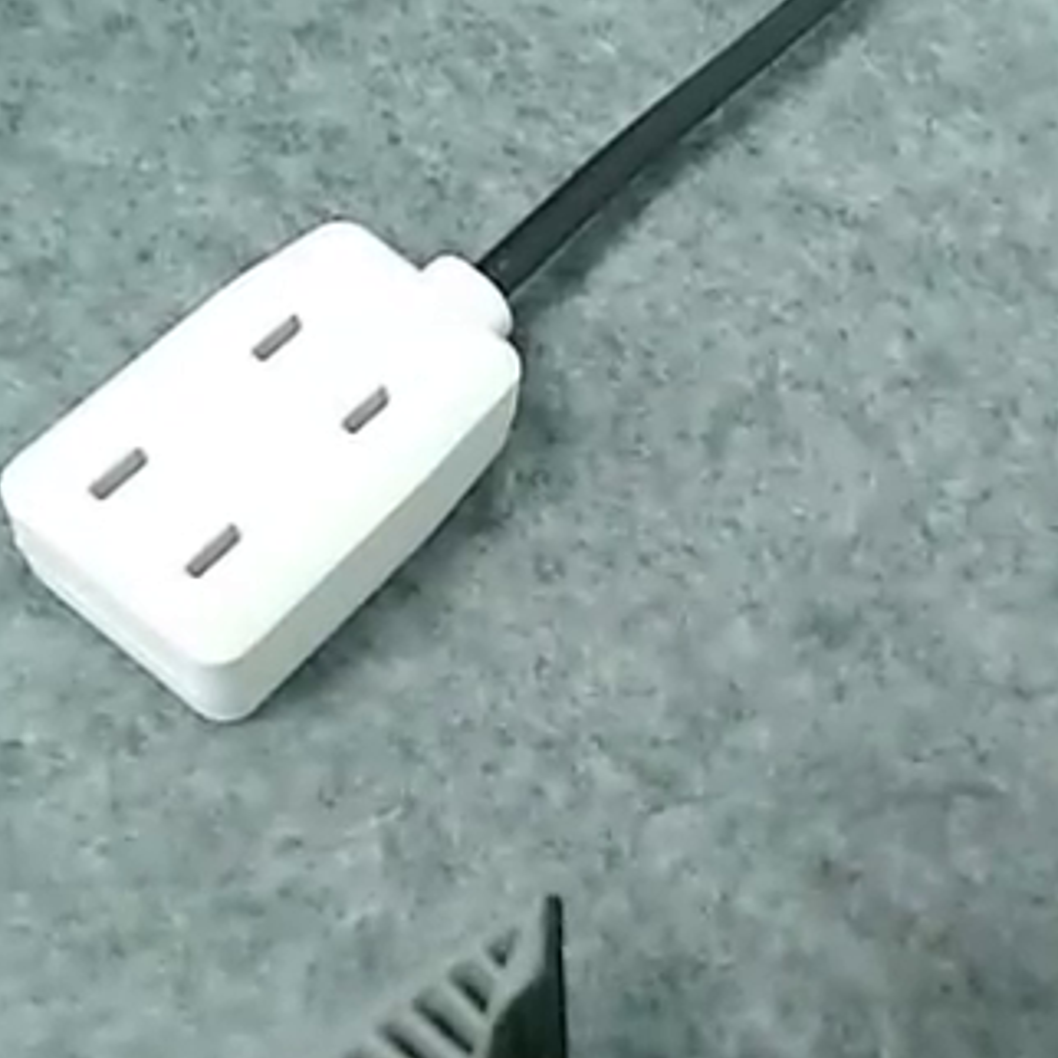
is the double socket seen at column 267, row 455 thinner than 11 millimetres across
no
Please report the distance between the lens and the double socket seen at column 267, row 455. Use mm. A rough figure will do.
130 millimetres
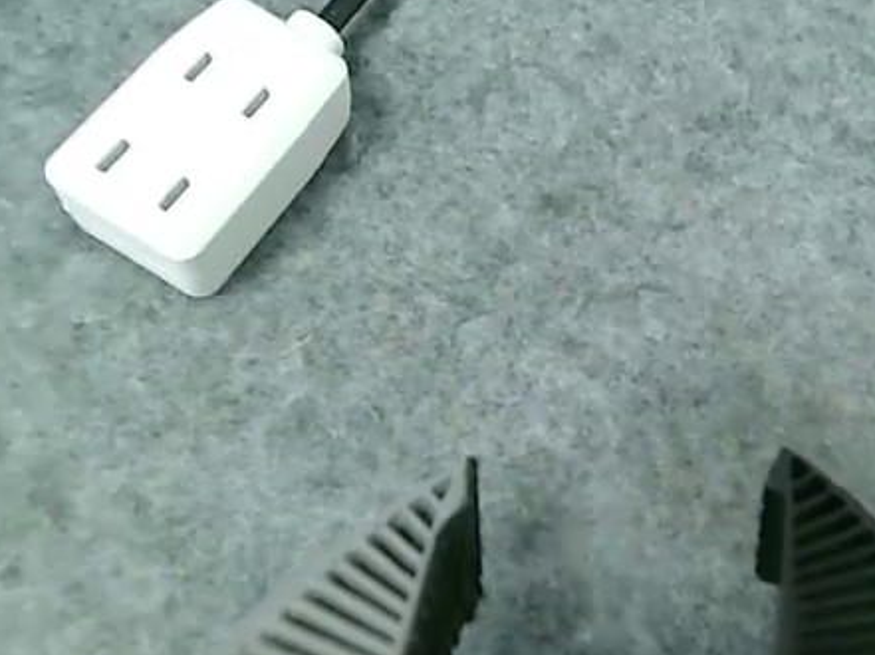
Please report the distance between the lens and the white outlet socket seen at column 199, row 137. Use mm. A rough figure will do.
139 millimetres
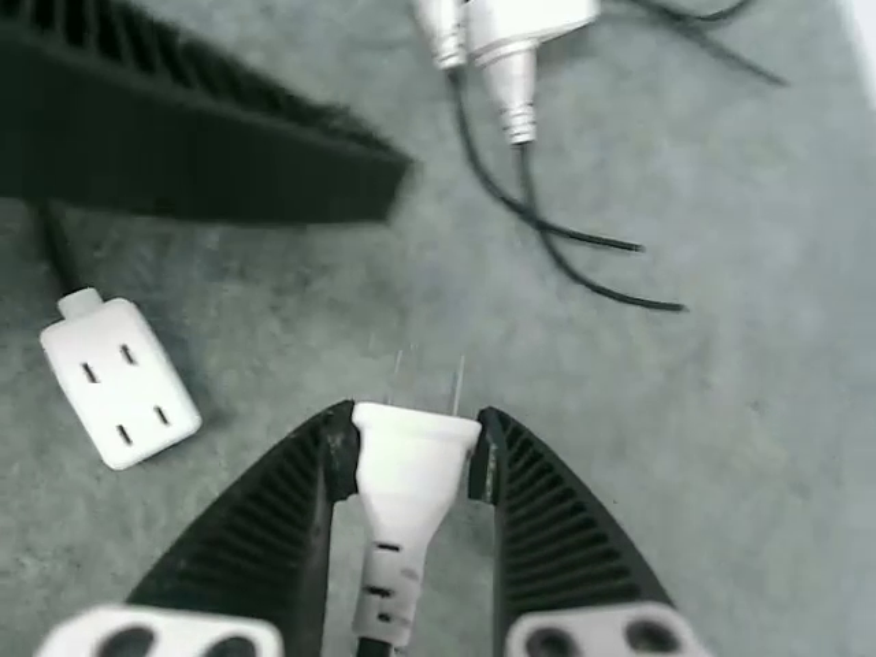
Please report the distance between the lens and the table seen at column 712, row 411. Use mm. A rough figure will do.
310 millimetres
